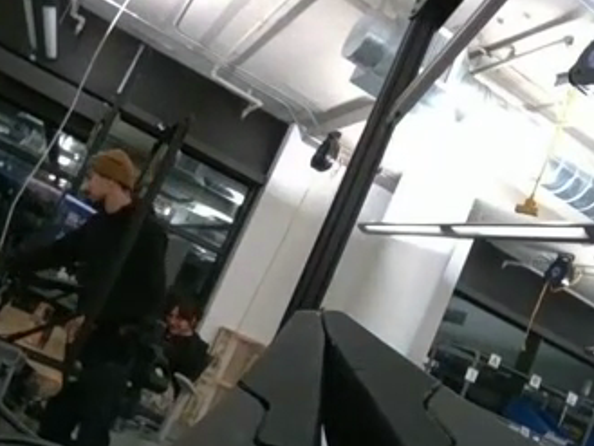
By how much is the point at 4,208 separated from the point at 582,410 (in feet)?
13.435

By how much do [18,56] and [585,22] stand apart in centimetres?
302.9

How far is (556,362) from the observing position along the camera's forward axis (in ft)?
13.776

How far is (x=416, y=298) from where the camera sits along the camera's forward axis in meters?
3.683

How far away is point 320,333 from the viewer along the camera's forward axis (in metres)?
0.094

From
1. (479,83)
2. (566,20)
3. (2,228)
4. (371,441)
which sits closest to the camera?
(371,441)

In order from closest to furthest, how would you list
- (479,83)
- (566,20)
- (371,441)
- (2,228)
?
(371,441) → (566,20) → (479,83) → (2,228)

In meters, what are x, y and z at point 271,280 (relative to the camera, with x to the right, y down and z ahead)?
(-0.164, 0.366, 3.695)

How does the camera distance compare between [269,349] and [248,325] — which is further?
[248,325]

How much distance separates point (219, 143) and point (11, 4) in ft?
4.891

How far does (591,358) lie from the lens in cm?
427.5

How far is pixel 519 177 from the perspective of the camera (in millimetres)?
3153

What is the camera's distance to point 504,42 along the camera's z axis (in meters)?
2.641

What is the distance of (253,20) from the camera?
3147mm

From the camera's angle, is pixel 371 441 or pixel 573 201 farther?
pixel 573 201

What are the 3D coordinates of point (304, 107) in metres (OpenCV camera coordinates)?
(0.041, -0.749, 3.837)

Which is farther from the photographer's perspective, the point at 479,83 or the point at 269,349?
the point at 479,83

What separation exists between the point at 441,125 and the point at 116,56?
6.723ft

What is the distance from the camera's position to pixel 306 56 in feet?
10.621

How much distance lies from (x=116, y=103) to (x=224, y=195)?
882mm

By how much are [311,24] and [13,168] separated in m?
1.957

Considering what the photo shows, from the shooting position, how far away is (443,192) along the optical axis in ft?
11.422

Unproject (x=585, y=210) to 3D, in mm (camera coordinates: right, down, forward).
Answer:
(1454, -62, 3017)
